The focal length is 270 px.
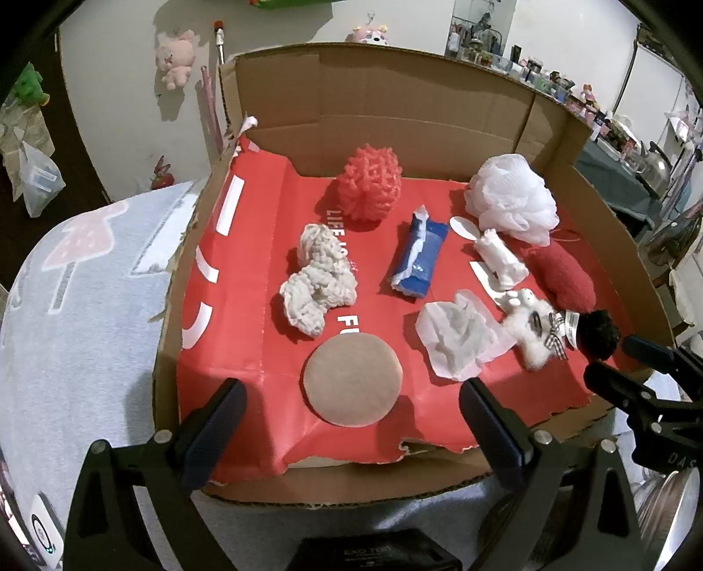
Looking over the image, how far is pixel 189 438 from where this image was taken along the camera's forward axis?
64 millimetres

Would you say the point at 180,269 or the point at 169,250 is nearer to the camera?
the point at 180,269

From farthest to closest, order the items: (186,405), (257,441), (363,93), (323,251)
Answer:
1. (363,93)
2. (323,251)
3. (257,441)
4. (186,405)

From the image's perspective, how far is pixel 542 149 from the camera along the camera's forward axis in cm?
21.4

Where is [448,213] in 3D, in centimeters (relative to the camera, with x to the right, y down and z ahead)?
(9.2, -8.6, 23.2)

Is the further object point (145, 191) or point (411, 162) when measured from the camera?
point (145, 191)

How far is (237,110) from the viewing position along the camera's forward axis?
0.161m

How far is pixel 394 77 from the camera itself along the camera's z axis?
0.535 feet

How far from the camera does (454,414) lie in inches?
5.43

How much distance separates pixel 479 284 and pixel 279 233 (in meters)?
0.153

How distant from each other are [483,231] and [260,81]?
0.779ft

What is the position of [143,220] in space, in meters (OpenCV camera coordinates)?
(-0.218, -0.088, 0.211)

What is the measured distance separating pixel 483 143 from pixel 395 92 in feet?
0.364

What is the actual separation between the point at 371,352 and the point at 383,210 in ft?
0.342

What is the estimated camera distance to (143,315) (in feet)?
0.521

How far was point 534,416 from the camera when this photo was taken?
135 mm

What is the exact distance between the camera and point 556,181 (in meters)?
0.231

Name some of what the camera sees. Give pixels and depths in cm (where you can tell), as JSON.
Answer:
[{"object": "red mesh ball", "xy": [371, 182]}, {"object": "cream scrunchie", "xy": [317, 281], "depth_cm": 14.3}, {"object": "blue tissue pack", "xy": [419, 257], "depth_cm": 17.6}, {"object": "white bath pouf", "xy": [512, 197], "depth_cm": 18.5}, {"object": "round beige puff", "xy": [353, 384], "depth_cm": 13.9}, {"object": "open cardboard box", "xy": [387, 105], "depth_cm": 18.7}]
